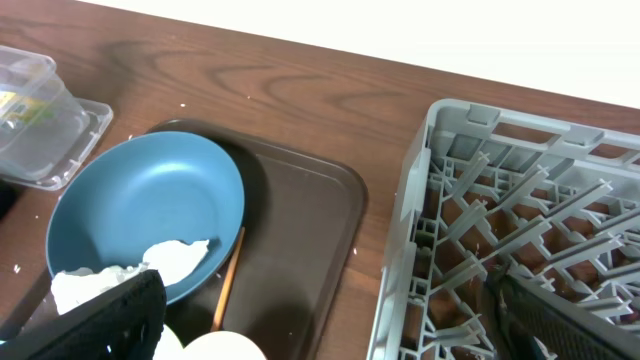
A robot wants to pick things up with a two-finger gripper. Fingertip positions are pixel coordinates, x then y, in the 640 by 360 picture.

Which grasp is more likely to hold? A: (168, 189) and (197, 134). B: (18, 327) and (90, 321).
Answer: A

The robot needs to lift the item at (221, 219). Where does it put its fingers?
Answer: [[95, 318], [144, 234]]

